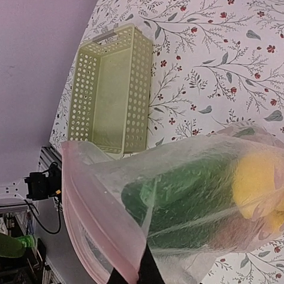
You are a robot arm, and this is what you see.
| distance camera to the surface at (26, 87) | 63 centimeters |
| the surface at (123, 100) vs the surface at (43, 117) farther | The surface at (43, 117) |
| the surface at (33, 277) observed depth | 270 centimeters |
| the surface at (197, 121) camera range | 38 centimeters |
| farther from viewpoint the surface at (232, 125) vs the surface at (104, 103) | The surface at (104, 103) |
